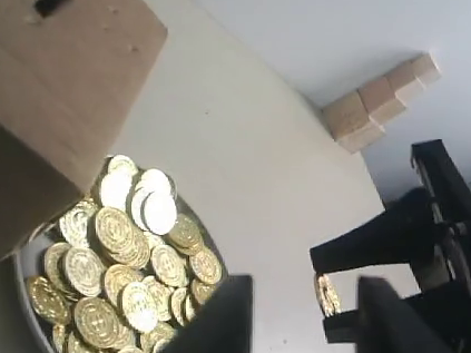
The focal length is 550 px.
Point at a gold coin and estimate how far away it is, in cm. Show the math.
Pixel: (137, 304)
Edge pixels: (128, 285), (150, 329)
Span in pixels = sqrt((150 - 128)^2 + (329 - 285)^2) = 49 px
Physical span: about 3.2 cm
Distance from the camera = focal length * physical span / span in pixels = 550 * 3.2 / 49 = 35.9 cm
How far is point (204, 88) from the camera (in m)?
0.628
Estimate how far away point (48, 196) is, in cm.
20.3
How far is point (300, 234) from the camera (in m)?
0.646
